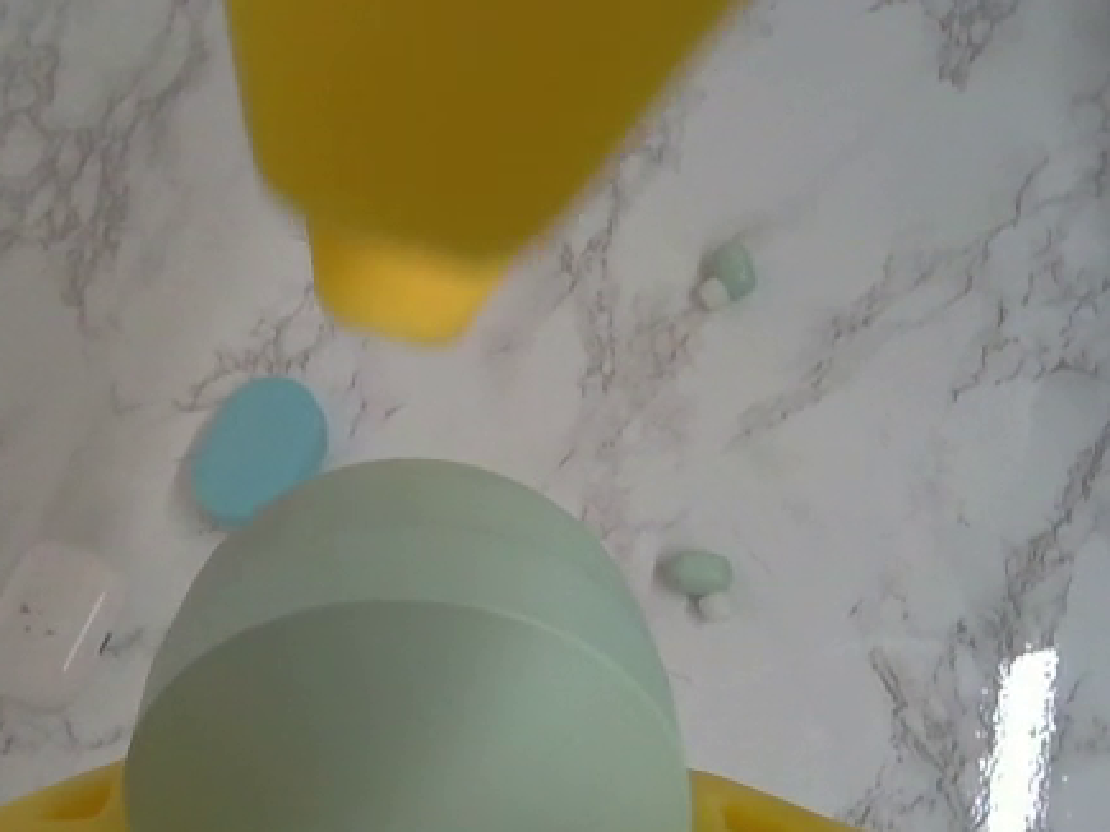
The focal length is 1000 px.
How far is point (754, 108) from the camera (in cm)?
42.7
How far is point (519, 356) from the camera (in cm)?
39.3
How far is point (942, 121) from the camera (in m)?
0.413
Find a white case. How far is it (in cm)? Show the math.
Position in the image: (49, 621)
Endpoints: (15, 702), (80, 550)
Apparent size = √((80 − 15)² + (702 − 550)²) = 165 px
Actual size ≈ 5.8 cm
Distance = focal length × actual size ÷ apparent size = 1000 × 5.8 ÷ 165 = 35.2 cm
